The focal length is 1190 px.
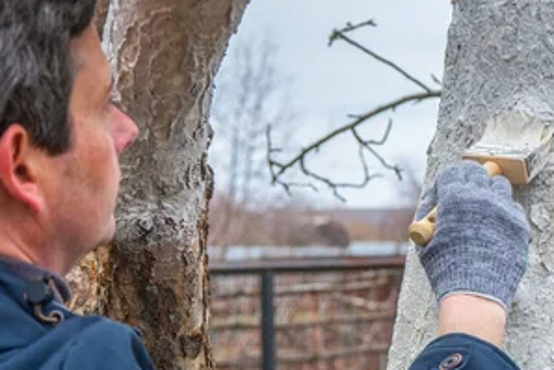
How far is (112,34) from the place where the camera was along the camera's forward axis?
1.50m

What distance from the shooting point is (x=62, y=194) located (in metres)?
1.12

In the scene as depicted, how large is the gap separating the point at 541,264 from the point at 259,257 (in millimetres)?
6276

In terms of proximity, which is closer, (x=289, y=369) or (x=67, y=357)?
(x=67, y=357)

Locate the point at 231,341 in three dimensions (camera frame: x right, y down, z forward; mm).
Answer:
(-239, 826, 6341)

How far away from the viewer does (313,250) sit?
9302mm

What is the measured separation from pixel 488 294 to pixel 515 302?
9.5 inches

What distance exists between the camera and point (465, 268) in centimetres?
136

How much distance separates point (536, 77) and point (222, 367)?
15.5ft

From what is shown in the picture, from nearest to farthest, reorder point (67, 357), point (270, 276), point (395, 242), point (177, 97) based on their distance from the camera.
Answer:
point (67, 357) → point (177, 97) → point (270, 276) → point (395, 242)

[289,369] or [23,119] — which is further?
[289,369]

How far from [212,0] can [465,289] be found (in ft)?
1.41

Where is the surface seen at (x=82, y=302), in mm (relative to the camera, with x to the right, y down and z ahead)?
(-305, 185, 1906)

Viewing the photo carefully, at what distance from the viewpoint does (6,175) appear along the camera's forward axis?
3.51 ft

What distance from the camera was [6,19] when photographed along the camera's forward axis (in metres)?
1.06

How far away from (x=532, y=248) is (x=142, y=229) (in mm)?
583

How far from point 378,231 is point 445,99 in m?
8.17

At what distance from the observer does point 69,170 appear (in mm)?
1122

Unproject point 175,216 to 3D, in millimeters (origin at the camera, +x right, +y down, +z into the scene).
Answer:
(-151, 47, 1795)

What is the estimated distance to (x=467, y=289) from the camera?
1344 mm

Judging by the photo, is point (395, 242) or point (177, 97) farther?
point (395, 242)

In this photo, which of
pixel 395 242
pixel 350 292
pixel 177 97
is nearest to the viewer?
pixel 177 97

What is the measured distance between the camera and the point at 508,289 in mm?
1368
